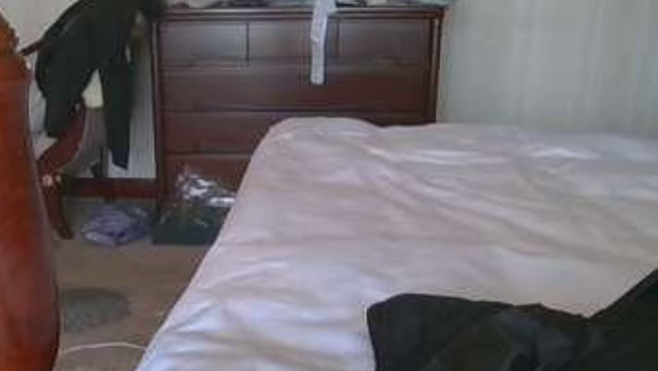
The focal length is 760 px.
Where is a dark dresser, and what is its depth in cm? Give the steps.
Location: (228, 68)
Edges: (155, 103), (435, 103)
Span in the image = 435 - 155 = 280 px
Actual span ≈ 114.2 cm
Distance from the camera = focal length * actual span / span in the image = 760 * 114.2 / 280 = 310.0 cm
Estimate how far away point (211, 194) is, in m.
3.189
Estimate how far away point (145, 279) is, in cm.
261.1
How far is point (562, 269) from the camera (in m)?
0.729
